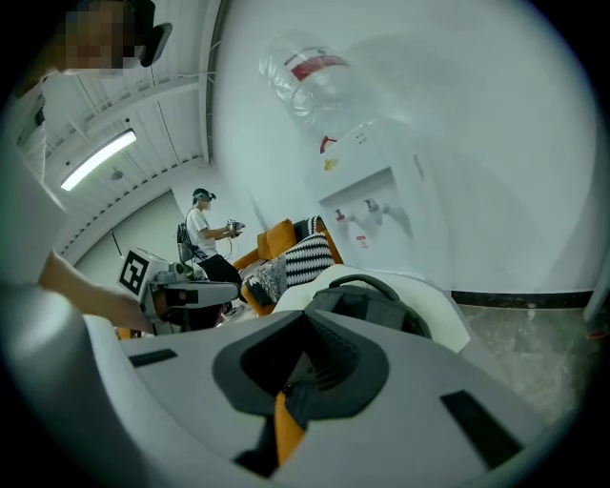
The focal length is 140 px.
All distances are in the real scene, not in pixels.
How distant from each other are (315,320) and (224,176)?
2.999m

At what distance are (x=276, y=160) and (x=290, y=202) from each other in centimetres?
35.7

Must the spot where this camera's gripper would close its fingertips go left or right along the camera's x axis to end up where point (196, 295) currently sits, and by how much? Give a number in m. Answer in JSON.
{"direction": "left", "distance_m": 0.150}

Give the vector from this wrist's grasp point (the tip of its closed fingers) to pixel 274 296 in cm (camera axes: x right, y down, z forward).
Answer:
(-15.8, 23.7, 58.7)

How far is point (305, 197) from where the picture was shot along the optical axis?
1013 millimetres

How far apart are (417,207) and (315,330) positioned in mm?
313

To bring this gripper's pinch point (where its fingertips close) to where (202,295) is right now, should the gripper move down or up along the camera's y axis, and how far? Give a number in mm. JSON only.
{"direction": "down", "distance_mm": 26}

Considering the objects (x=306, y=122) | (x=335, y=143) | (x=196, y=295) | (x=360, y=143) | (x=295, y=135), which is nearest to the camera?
(x=196, y=295)

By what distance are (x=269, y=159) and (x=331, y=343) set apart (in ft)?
4.263

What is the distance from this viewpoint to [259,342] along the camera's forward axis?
0.203 feet

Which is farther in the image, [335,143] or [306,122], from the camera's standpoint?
[306,122]

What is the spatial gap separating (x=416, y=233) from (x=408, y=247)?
49mm

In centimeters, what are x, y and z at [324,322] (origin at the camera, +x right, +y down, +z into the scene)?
(1.1, 5.4, 8.6)

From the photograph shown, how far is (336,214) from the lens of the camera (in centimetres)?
39.7

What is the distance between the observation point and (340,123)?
31.8 centimetres

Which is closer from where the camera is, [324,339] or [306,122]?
[324,339]

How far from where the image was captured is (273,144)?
0.955 metres

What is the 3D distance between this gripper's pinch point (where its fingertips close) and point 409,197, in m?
0.306

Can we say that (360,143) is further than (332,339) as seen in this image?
Yes

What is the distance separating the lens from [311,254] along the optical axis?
0.822 metres

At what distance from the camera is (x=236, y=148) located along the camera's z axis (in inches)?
56.53

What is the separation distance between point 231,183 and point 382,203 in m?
2.555

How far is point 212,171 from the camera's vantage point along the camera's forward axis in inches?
99.49

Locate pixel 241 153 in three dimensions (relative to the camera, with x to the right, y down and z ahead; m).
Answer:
(-0.749, -0.982, 1.410)

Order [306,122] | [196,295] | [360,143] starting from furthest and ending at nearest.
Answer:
[306,122] > [360,143] > [196,295]

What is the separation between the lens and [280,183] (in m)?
1.149

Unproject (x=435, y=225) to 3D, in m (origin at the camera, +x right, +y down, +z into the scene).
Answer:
(0.280, -0.032, 0.253)
